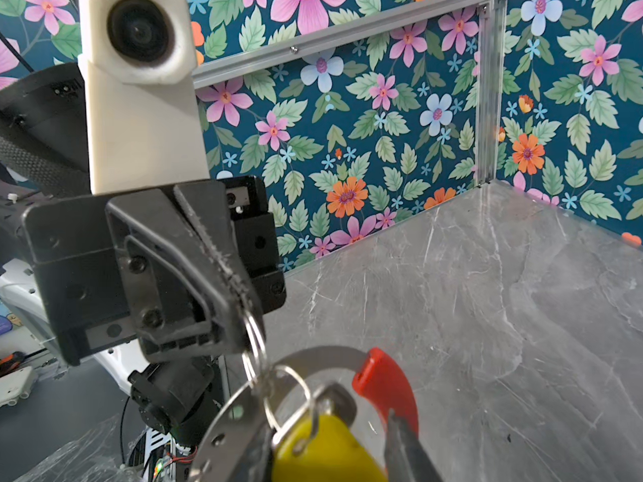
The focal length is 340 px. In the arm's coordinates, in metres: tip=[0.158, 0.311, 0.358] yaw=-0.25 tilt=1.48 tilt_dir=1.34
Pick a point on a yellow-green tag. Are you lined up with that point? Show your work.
Yellow-green tag: pixel (327, 476)
Where the gripper would land if lowered straight down: below the image
Offset right in the image ≈ 0.002 m
Offset up in the image ≈ -0.014 m (measured parallel to the ground, though from here the point appears above the landing spot)
Image right, in the arm's axes = (cos(yaw), sin(yaw)) = (cos(-0.25), sin(-0.25)) = (0.969, -0.247)
Image up, in the arm's axes = (-sin(yaw), cos(yaw)) = (0.247, 0.969)
Move = offset right × image right + offset up × image up = 0.002 × (0.969, -0.247) + (-0.014) × (0.247, 0.969) = (-0.002, -0.014) m
New position = tip + move = (0.158, 0.311) + (-0.002, -0.014) = (0.156, 0.297) m
Length of the move = √((-0.002)² + (-0.014)²) = 0.014 m
Lined up (within 0.02 m)? 0.014 < 0.02, so yes
